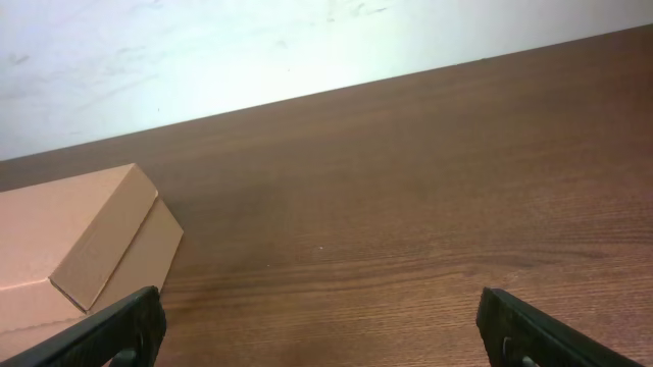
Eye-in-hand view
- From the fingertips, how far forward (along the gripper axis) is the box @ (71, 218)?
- Around 0.151 m.
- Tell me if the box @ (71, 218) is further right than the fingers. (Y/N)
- N.
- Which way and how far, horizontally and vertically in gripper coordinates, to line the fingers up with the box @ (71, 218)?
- Left 0.200 m, down 0.063 m.
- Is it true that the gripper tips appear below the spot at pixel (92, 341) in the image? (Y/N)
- N.
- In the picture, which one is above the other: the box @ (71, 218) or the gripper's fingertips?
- The box @ (71, 218).
